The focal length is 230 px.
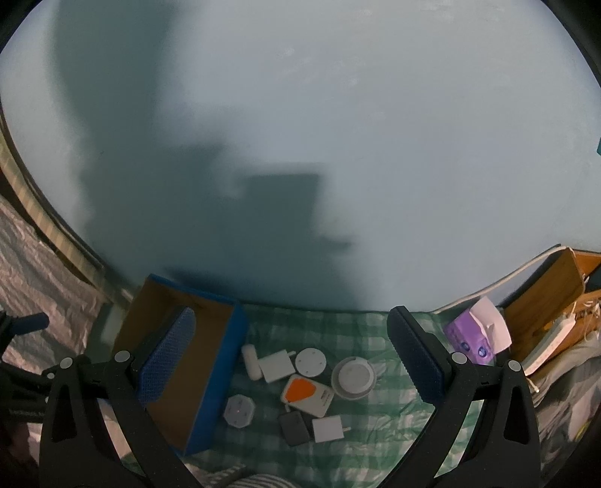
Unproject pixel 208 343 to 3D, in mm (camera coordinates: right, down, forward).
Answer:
(-178, 206, 432)

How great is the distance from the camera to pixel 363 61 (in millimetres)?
119

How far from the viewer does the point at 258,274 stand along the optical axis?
366mm

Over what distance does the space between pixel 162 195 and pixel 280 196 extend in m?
0.154

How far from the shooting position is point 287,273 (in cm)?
35.1

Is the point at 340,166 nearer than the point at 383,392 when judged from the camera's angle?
Yes

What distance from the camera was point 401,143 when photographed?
16.7cm

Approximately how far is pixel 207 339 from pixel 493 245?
54.3 centimetres

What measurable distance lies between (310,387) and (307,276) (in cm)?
18.0

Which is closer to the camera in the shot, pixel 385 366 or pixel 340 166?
pixel 340 166

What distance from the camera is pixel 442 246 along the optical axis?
0.261m

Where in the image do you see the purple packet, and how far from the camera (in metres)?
[470,344], 0.323 metres

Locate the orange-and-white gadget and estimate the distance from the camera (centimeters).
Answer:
[306,394], 31.3 centimeters

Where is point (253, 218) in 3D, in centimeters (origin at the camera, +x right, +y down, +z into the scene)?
(-4.7, -3.1, 27.0)

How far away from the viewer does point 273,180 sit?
222 millimetres

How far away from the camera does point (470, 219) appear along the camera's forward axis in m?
0.216

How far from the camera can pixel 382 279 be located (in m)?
0.331

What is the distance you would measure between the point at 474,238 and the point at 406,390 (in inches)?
10.59

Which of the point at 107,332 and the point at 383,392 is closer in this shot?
the point at 383,392
